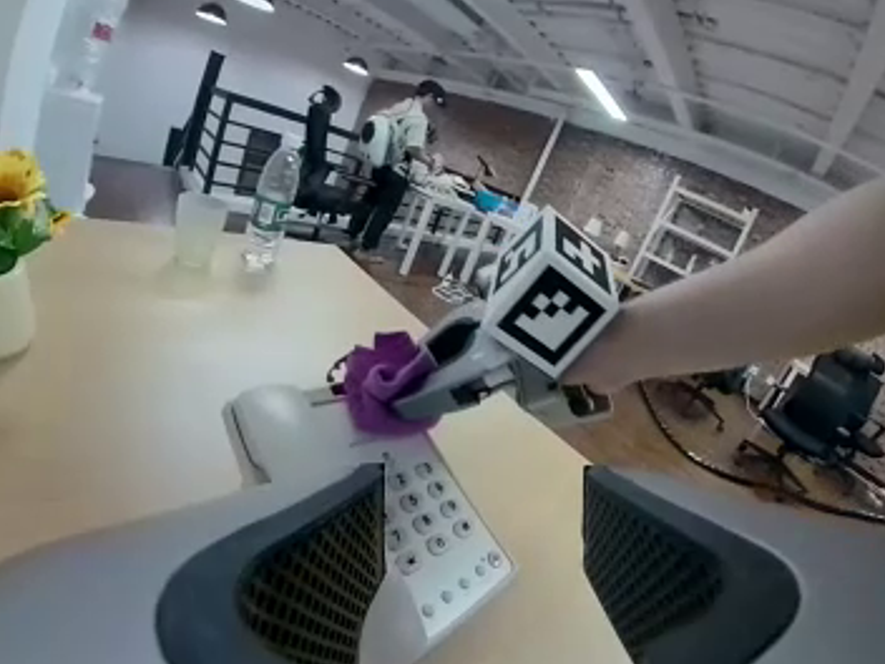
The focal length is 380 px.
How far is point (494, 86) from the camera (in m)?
5.57
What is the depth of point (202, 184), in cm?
286.9
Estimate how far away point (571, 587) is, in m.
0.29
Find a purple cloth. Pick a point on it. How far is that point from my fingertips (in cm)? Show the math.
Where the fingertips would meet: at (501, 469), depth ≈ 11.0 cm
Purple cloth: at (380, 370), depth ≈ 28.6 cm
Ahead = object depth - fingertip depth = 28.6 - 11.0 = 17.6 cm
Right of the fingertips ≈ -8.2 cm
Down from the fingertips ≈ 0.6 cm
Distance = sqrt(ahead^2 + right^2 + down^2) = sqrt(17.6^2 + (-8.2)^2 + 0.6^2) = 19.4 cm
